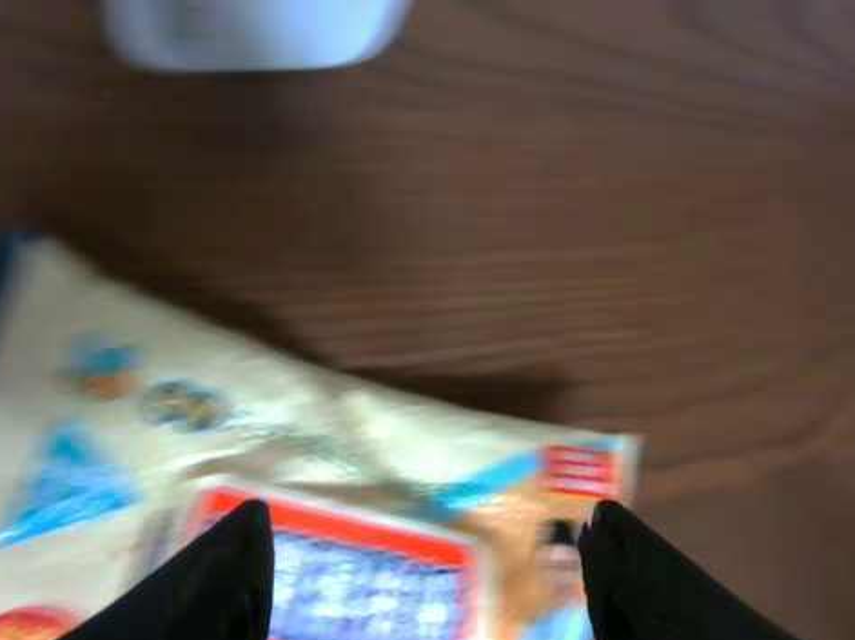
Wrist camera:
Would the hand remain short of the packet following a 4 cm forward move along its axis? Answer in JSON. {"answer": true}
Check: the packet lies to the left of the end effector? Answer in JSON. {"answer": true}
